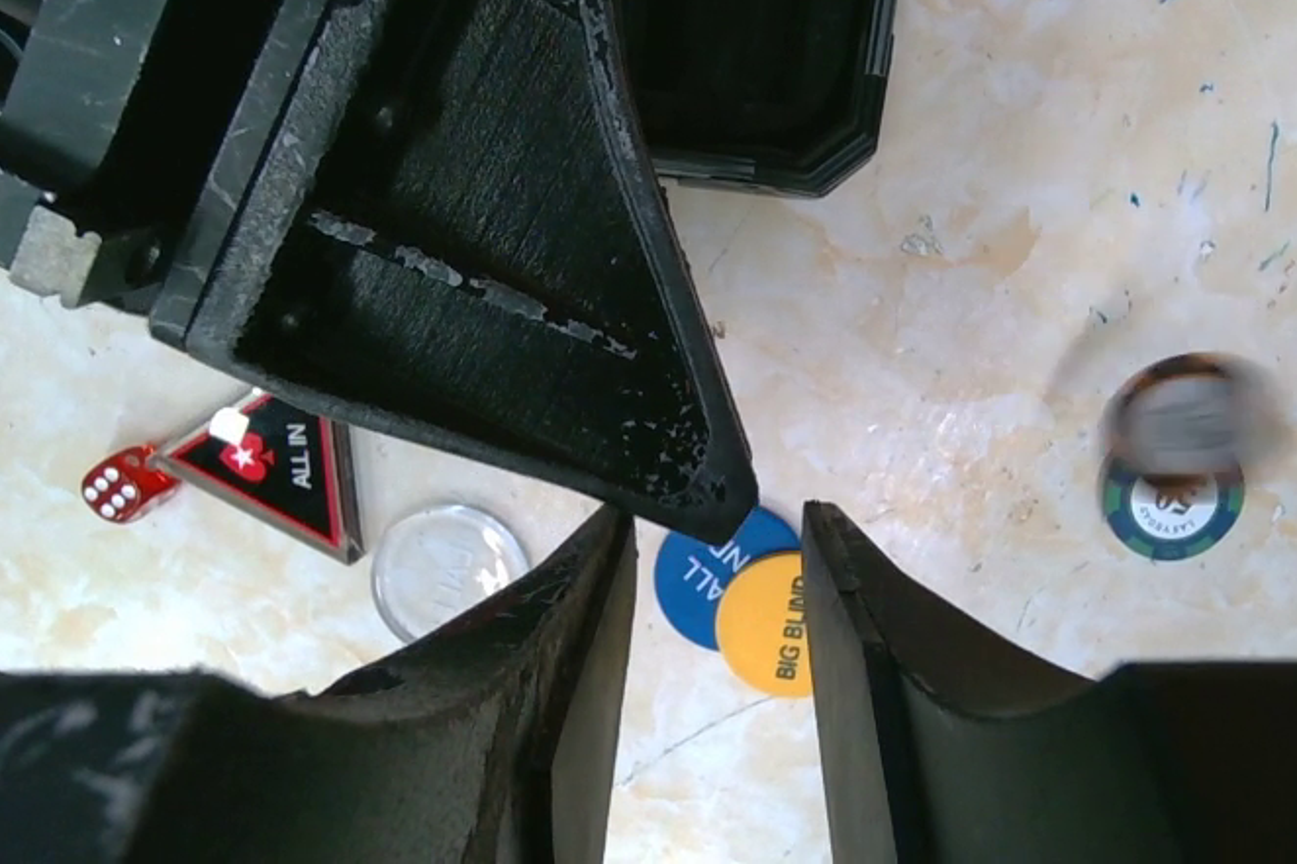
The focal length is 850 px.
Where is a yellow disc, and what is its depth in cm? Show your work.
Position in the image: (765, 604)
Opposite edges: (755, 560), (767, 693)
Size in pixels = √((767 - 755)² + (693 - 560)²) = 134 px
Physical size ≈ 4.3 cm
Depth = focal length · physical size / size in pixels = 850 · 4.3 / 134 = 27.3 cm
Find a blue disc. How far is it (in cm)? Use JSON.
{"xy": [694, 569], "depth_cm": 26.3}
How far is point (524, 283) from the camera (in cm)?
11.8
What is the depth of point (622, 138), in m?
0.109
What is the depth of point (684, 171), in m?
0.198
